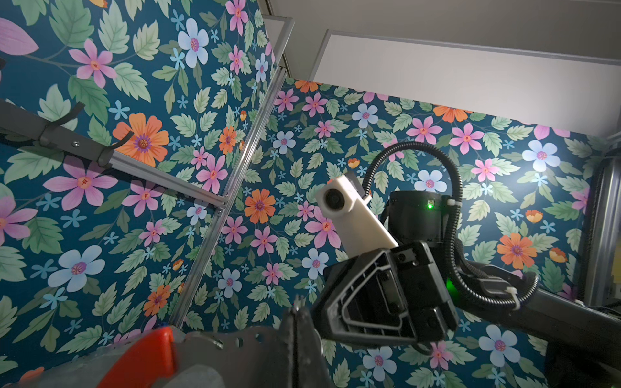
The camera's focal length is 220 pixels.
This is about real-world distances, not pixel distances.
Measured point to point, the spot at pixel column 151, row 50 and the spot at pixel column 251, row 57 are 13in apart.
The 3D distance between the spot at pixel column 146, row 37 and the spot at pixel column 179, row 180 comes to 11in.
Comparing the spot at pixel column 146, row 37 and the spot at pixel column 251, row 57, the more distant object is the spot at pixel column 251, row 57.
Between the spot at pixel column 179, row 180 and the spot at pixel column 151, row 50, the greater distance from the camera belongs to the spot at pixel column 179, row 180.
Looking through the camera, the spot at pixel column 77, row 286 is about 17in away.
